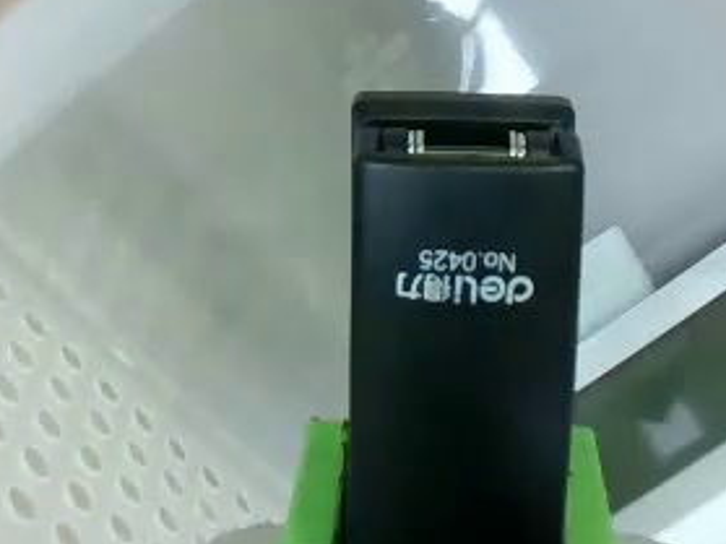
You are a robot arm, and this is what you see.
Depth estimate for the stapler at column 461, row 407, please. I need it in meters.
0.109
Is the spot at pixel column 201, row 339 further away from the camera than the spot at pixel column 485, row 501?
Yes.
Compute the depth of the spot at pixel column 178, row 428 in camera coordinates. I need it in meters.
0.241
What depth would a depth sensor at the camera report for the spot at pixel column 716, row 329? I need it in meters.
0.209
